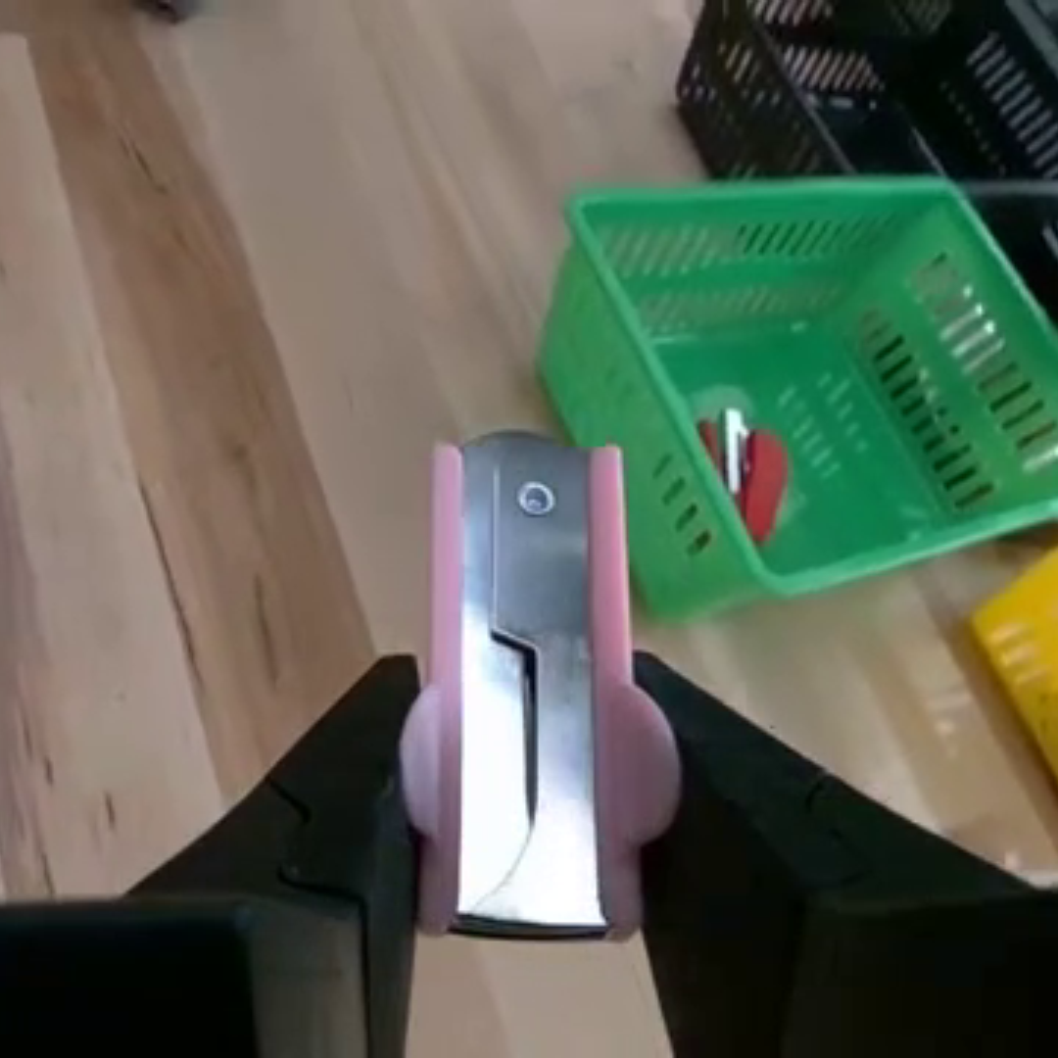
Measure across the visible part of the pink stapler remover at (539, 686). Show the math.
Physical size ~ 5.0 cm
Edge pixels: (539, 439), (539, 936)
Size in pixels = 936 - 439 = 497 px
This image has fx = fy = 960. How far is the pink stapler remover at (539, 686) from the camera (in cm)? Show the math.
Distance = focal length * physical size / size in pixels = 960 * 5.0 / 497 = 9.7 cm
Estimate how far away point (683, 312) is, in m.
0.29
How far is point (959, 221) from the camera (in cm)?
29.0
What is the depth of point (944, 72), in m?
0.40
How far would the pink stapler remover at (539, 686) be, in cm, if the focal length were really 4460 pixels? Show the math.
Distance = focal length * physical size / size in pixels = 4460 * 5.0 / 497 = 44.9 cm
